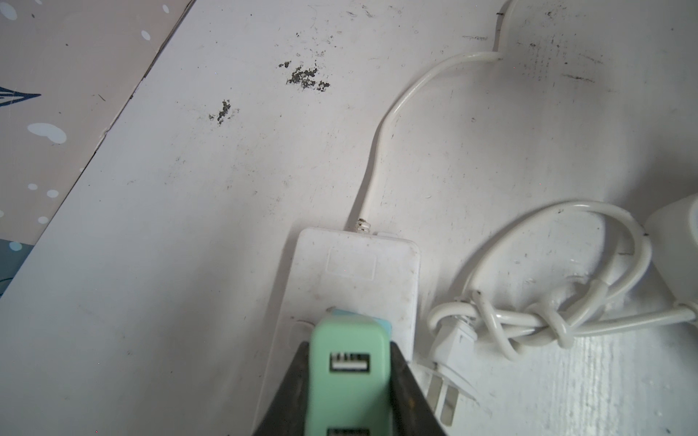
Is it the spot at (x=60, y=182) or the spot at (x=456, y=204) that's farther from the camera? The spot at (x=60, y=182).
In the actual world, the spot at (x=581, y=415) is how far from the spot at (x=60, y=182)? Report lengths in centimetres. Roughly 50.2 cm.
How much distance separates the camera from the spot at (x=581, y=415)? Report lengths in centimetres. Roughly 12.7 cm.
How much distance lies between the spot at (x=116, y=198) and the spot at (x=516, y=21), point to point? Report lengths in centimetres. Roughly 41.0 cm.
